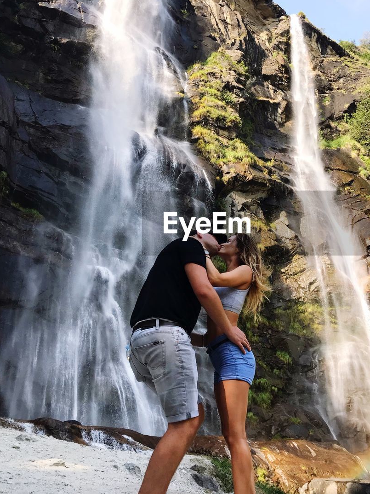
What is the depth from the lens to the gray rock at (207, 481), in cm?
437.9
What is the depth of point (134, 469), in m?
4.109
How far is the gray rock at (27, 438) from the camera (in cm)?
467.6
